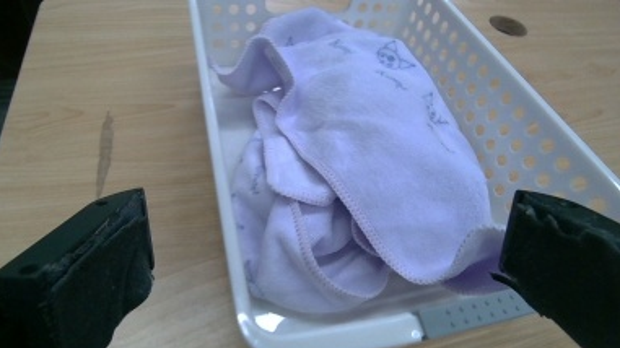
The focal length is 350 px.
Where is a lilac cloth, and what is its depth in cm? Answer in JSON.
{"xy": [360, 191], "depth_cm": 20.1}
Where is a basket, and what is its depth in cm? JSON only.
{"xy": [532, 153], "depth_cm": 22.9}
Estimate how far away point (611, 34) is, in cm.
47.1
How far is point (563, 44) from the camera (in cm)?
44.0
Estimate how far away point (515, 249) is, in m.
0.08
